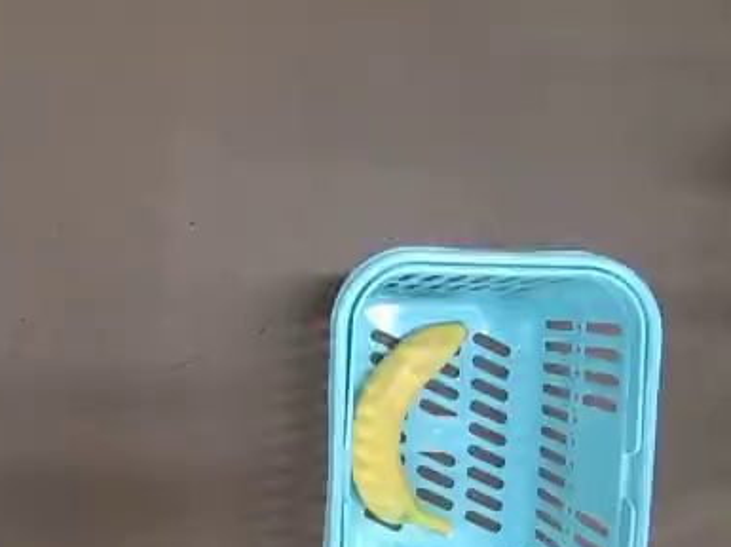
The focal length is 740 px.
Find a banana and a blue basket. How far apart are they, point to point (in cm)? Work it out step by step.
Banana: at (393, 386), depth ≈ 55.8 cm
Blue basket: at (532, 433), depth ≈ 59.5 cm
Gap across the image ≈ 12.5 cm
Depth gap = 59.5 − 55.8 = 3.7 cm
Straight-line distance = √(gap across the image² + depth gap²) = √(12.5² + 3.7²) = 13.0 cm
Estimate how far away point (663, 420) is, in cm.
60.1
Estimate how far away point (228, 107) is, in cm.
57.4
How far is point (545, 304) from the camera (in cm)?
55.6
